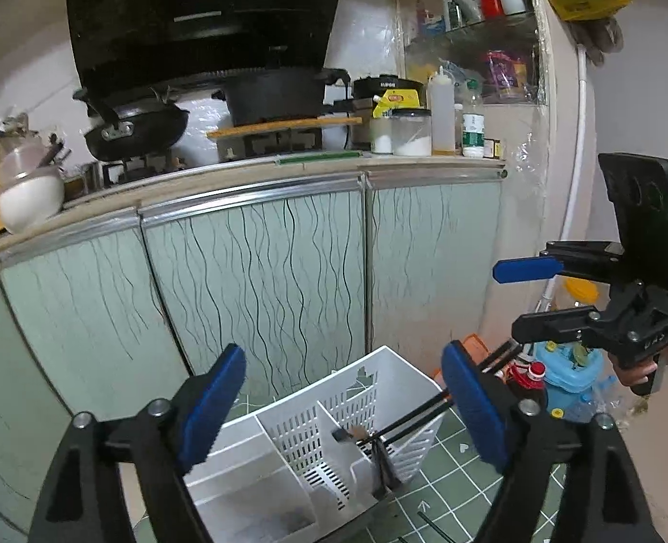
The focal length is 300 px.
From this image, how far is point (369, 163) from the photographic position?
0.571 meters

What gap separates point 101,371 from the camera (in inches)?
20.57

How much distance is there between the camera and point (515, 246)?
733 millimetres

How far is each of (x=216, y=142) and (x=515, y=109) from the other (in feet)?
3.214

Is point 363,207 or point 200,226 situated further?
point 363,207

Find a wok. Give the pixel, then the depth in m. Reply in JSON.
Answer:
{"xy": [135, 131], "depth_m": 0.529}

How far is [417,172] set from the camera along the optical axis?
23.89 inches

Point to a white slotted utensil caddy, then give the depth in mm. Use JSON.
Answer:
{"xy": [322, 438], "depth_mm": 257}

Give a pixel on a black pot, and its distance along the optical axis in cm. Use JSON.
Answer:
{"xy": [274, 97], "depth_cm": 65.3}

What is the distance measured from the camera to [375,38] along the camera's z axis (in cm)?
94.4

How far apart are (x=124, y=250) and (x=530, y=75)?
42.16 inches

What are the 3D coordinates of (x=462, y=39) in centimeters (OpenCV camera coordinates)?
(42.9, -78.8, 70.2)

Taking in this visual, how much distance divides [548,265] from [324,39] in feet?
3.301

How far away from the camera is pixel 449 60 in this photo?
80.5 cm

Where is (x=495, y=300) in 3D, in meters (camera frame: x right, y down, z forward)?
(0.514, 0.092, 0.841)

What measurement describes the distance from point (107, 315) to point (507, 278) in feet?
2.252

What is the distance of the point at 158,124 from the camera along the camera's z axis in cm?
58.2

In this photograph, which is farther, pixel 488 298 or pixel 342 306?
pixel 488 298

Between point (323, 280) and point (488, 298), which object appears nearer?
point (323, 280)

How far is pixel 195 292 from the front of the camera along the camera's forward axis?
55.0 cm
